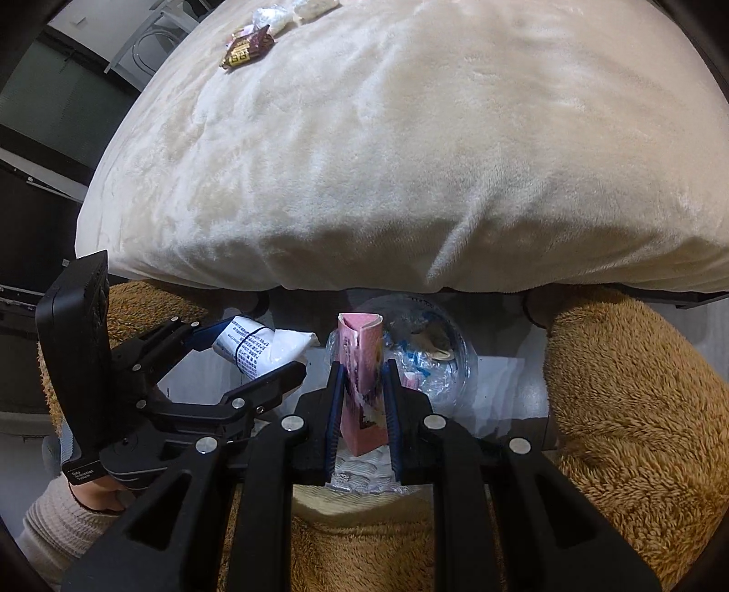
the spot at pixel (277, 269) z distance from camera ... 25.8 cm
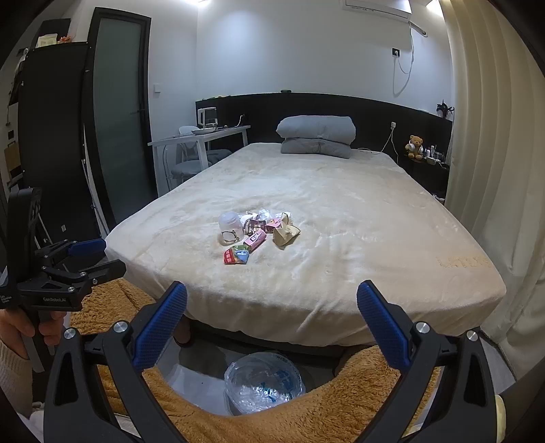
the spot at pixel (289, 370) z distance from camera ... 60.6 cm
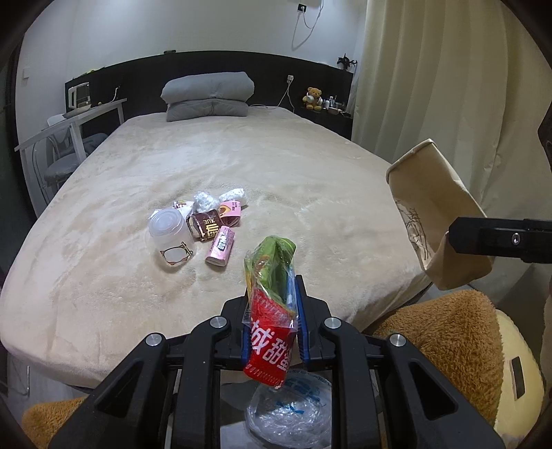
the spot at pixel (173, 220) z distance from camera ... 29.6 cm
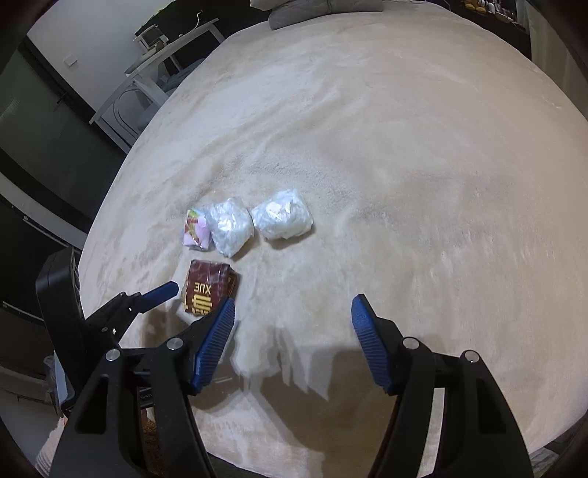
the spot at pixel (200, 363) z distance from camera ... 6.8 cm
